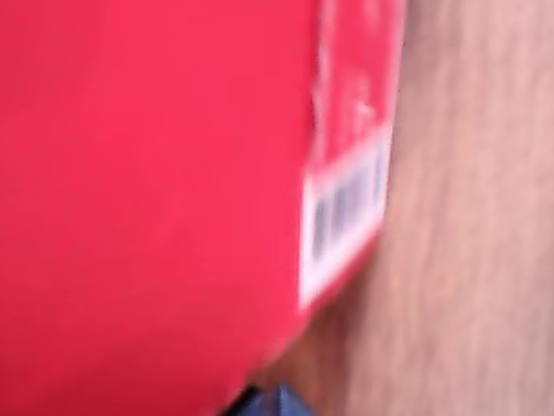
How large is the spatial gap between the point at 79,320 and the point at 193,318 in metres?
0.022

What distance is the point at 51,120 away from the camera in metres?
0.069

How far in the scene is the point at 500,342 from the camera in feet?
0.539

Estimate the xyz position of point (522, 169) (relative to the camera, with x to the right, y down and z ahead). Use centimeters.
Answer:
(4.7, -0.7, 15.9)

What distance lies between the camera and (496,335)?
0.165 meters

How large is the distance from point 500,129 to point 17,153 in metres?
0.113

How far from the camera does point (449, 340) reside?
16.9cm

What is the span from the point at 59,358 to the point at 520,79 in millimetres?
111

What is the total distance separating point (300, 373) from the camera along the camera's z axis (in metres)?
0.185

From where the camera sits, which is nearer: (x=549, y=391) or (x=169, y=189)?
(x=169, y=189)

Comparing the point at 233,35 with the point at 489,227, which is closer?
the point at 233,35

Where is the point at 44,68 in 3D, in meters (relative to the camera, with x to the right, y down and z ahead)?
(-0.019, -0.012, 0.068)

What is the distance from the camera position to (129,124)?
0.079 meters

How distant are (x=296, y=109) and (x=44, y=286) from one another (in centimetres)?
5.2

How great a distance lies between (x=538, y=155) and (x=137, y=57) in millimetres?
101

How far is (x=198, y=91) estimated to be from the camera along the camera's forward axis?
0.294ft

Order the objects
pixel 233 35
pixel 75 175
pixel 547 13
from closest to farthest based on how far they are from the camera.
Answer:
pixel 75 175
pixel 233 35
pixel 547 13

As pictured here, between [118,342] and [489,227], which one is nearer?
[118,342]

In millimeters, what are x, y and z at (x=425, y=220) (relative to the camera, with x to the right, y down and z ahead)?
(30, 3, 168)

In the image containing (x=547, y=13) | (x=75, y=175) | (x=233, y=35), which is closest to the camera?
(x=75, y=175)

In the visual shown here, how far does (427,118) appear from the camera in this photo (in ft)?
0.543

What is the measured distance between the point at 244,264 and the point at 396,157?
70 millimetres

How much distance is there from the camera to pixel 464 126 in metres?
0.162
